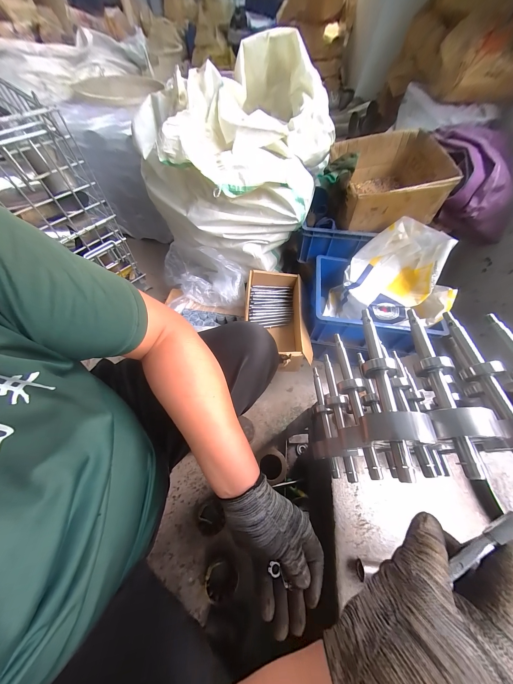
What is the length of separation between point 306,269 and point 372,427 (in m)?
0.866

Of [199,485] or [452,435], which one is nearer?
[452,435]

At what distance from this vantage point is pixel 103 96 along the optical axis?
0.931m

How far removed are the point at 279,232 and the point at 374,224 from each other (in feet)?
0.993

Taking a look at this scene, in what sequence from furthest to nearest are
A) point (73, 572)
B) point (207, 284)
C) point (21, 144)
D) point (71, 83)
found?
1. point (71, 83)
2. point (207, 284)
3. point (21, 144)
4. point (73, 572)

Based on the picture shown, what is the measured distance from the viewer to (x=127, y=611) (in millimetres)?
288

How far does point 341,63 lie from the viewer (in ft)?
4.028

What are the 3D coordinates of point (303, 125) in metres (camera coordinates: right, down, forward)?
(0.134, -0.618, 0.626)

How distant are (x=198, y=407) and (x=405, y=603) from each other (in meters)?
0.247

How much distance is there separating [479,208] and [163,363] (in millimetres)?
1036

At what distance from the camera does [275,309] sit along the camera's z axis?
868 millimetres

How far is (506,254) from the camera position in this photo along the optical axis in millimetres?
805

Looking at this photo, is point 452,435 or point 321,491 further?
point 321,491

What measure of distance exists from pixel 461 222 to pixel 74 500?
1205mm

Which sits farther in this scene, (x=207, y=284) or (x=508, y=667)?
(x=207, y=284)

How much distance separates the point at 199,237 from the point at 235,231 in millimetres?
141

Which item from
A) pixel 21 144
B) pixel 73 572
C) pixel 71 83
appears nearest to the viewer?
pixel 73 572

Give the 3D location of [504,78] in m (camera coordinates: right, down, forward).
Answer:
(0.833, -0.884, 0.736)

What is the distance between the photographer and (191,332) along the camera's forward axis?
0.324 meters

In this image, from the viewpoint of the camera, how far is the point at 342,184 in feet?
2.103

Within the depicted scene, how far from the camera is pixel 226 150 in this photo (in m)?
0.617

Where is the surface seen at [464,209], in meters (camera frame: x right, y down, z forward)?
(0.673, -0.428, 0.710)

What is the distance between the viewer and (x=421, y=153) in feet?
2.276
